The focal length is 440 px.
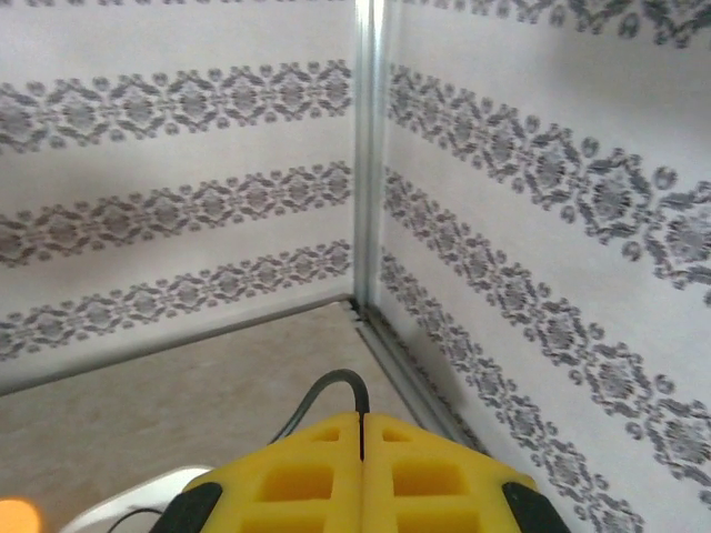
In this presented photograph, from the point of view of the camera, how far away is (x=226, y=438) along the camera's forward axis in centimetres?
52.8

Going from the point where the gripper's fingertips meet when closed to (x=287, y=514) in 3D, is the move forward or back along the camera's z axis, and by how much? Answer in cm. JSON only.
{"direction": "back", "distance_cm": 3.5}

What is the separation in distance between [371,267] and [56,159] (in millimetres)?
449

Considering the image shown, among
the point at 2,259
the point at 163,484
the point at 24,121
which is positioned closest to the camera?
the point at 163,484

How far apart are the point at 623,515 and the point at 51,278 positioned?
66.8cm

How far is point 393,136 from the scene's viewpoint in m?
0.574

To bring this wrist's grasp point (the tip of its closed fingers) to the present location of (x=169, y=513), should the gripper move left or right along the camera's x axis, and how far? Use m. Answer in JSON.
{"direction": "left", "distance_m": 0.025}

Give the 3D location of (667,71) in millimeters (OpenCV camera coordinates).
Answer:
(186, -120, 259)

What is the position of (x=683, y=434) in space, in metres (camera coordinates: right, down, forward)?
(0.230, 0.115, 0.303)

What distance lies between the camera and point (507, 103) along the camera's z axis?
1.249ft

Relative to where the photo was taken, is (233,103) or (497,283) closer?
(497,283)

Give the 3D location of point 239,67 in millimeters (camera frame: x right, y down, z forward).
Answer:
(-136, -238, 507)

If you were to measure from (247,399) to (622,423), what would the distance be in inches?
16.79

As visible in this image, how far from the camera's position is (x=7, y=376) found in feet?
1.923

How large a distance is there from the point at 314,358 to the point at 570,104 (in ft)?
1.497

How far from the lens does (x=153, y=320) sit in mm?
637

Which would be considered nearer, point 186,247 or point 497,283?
point 497,283

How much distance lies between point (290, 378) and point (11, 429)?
34.4cm

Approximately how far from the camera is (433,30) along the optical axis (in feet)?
1.463

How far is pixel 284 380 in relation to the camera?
60.0 cm

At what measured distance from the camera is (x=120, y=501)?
0.405m

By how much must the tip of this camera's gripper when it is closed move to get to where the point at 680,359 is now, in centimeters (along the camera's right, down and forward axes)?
(21.9, 2.4, 20.0)

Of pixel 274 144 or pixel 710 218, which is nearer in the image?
pixel 710 218

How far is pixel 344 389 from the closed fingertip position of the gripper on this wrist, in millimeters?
513

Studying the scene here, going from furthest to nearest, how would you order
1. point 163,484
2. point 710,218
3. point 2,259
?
point 2,259, point 163,484, point 710,218

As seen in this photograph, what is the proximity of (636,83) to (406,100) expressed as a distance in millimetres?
289

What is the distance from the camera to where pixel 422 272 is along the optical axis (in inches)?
23.44
